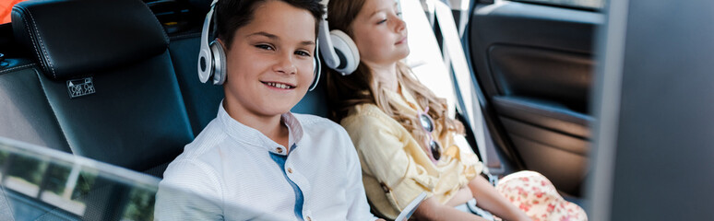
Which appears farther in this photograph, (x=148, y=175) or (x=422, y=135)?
(x=422, y=135)

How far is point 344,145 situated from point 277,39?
0.89ft

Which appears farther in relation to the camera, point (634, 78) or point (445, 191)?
point (445, 191)

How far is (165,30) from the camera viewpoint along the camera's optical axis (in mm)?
1126

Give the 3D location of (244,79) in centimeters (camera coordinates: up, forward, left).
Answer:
(5, 93, 19)

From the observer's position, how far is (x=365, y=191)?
115 cm

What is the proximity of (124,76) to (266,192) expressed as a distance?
13.5 inches

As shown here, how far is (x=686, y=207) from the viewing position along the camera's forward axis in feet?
1.48

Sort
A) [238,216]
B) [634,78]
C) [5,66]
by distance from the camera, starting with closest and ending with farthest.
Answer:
[634,78]
[238,216]
[5,66]

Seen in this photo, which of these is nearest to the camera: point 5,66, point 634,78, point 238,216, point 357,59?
point 634,78

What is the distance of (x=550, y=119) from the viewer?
144 centimetres

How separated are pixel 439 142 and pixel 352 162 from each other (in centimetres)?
27

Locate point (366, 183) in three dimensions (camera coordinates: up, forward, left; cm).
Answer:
(-15, 114, -2)

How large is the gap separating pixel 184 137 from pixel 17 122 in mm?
274

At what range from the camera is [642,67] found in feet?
1.37

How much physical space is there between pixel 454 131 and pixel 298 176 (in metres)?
0.49

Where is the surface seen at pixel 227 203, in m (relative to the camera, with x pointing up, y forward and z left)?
(-0.13, 0.80, 0.18)

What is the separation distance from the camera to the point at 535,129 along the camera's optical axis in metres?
1.47

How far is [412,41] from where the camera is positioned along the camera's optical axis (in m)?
1.23

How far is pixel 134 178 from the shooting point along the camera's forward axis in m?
0.71

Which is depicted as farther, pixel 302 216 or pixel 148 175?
pixel 302 216

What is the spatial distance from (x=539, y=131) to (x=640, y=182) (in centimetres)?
107

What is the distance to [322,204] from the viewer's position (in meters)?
1.00
